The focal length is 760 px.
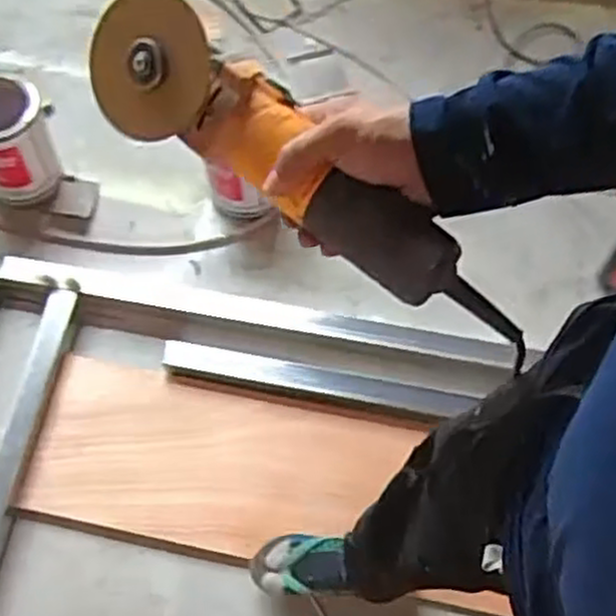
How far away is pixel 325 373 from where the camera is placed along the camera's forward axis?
4.548ft

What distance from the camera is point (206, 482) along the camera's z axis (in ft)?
4.293

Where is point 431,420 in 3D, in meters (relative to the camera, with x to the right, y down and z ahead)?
(0.217, 0.202, 1.333)

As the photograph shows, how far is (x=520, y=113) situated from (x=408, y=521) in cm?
40.9

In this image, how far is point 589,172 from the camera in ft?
1.649

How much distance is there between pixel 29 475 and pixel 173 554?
29.2 cm

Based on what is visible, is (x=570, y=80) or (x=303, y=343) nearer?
(x=570, y=80)

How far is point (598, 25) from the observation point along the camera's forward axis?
1.799 m

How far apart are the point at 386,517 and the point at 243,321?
700mm

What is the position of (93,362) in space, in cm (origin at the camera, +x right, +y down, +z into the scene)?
(-39.3, 10.4, 138.7)

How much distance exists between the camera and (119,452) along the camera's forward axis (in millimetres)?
1321

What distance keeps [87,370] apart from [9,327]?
178mm

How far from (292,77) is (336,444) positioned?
2.701 ft

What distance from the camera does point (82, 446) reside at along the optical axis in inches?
51.96

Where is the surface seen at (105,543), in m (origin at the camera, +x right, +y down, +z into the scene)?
(-0.352, 0.407, 1.253)

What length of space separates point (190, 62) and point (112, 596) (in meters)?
0.964

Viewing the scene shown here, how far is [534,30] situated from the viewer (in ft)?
5.840

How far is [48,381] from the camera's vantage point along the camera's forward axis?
1.383m

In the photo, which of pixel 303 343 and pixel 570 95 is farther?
pixel 303 343

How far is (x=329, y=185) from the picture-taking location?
1.745 ft
